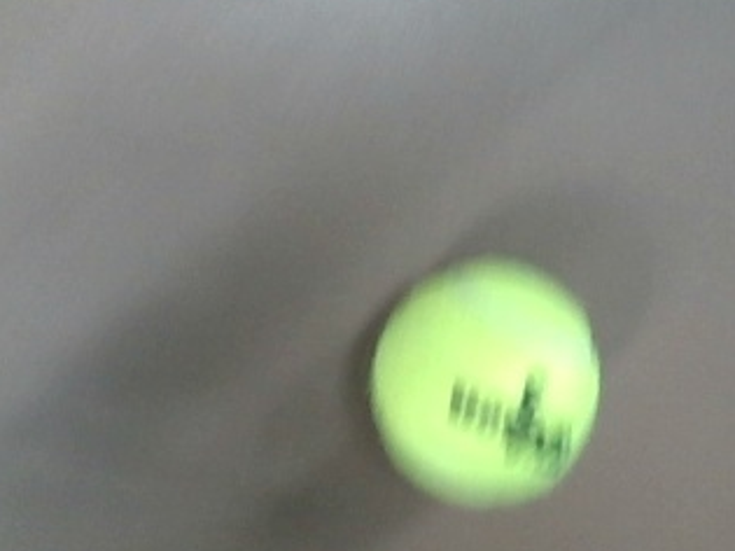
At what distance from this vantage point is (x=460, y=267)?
0.306 metres

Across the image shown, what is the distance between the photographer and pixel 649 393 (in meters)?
0.320

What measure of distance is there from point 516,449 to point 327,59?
134 millimetres

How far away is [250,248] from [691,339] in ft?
0.513

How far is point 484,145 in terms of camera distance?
297 millimetres

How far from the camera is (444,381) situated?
0.832 ft

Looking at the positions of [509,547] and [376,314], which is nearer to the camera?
[376,314]

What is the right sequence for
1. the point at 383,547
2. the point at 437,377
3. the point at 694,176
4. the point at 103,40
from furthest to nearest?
the point at 383,547, the point at 694,176, the point at 103,40, the point at 437,377

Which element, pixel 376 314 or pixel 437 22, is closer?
pixel 437 22

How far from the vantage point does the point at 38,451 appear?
31.1 cm

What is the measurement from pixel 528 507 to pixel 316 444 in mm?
81

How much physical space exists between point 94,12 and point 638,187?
185 millimetres

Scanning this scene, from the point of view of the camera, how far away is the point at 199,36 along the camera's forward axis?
28.4 centimetres

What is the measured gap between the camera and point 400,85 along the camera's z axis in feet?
0.956

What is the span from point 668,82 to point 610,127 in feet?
0.078

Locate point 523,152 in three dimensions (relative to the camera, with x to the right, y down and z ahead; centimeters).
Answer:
(5.2, -4.1, 29.8)

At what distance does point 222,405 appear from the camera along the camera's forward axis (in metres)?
0.312

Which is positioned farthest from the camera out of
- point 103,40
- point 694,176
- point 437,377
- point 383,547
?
point 383,547

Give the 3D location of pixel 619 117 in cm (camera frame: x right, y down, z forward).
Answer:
(8.3, -5.2, 29.7)

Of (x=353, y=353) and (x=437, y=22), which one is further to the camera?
(x=353, y=353)

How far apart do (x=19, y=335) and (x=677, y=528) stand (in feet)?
0.800

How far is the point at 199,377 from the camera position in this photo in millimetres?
309

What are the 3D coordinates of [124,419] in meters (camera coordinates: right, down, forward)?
(-0.083, 0.049, 0.310)
